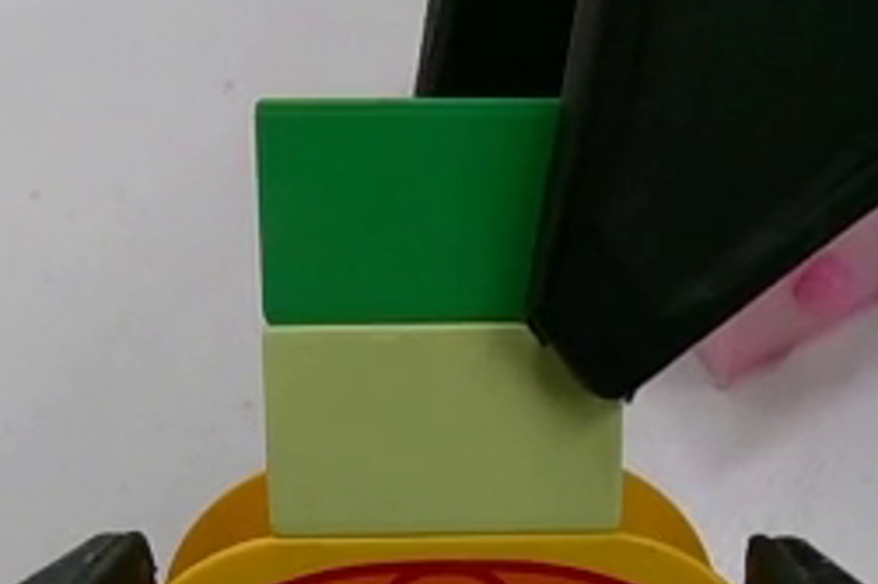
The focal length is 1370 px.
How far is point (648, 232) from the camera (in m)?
0.111
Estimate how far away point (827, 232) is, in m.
0.115
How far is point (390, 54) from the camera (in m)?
0.579
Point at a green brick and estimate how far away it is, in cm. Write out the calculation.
Location: (400, 208)
Edge pixels: (260, 211), (536, 211)
Size in pixels = 536 - 260 = 276 px
True size: about 2.3 cm
Depth = focal length * true size / size in pixels = 1370 * 2.3 / 276 = 11.4 cm
